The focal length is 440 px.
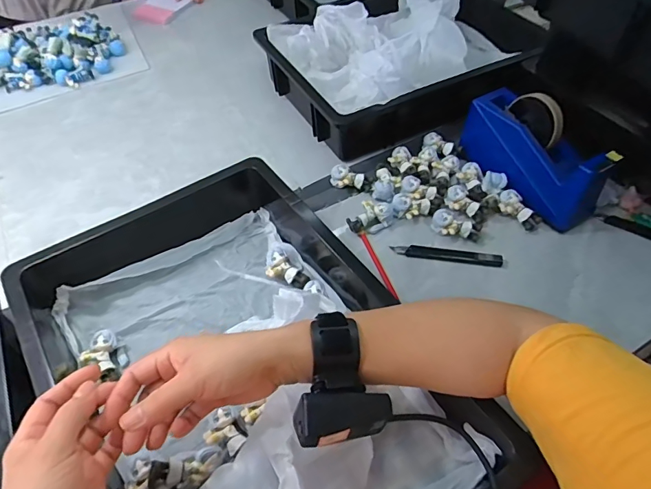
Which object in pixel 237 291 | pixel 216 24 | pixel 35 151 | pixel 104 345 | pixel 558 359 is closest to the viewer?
pixel 558 359

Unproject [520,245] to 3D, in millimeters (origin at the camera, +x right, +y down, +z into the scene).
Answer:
(241, 1, 544)

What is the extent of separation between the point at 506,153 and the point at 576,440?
391mm

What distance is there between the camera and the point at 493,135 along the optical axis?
1.891 ft

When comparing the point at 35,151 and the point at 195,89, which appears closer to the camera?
the point at 35,151

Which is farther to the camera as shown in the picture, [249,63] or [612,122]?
[249,63]

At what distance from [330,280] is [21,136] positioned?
600 mm

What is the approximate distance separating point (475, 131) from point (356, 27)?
0.280 metres

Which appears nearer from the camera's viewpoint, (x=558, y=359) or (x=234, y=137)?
(x=558, y=359)

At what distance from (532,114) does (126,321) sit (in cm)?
53.6

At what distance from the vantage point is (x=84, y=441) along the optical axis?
32.9 cm

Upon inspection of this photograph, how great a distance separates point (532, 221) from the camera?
55.2 centimetres

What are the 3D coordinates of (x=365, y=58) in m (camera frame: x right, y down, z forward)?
(0.057, -0.268, 0.634)

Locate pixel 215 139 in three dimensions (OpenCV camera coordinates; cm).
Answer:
(-17.8, -17.0, 71.5)

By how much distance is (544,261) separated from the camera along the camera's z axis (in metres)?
0.543

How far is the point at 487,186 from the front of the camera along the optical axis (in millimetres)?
585

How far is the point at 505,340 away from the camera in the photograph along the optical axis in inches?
13.25

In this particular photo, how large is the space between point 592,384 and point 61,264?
1.672ft

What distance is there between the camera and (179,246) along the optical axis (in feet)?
1.840

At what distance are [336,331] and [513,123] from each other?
1.246 ft

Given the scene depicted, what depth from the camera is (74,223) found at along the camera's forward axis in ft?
1.994

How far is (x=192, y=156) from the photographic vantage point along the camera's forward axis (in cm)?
69.0

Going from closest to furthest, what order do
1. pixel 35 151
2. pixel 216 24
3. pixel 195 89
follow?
pixel 35 151
pixel 195 89
pixel 216 24
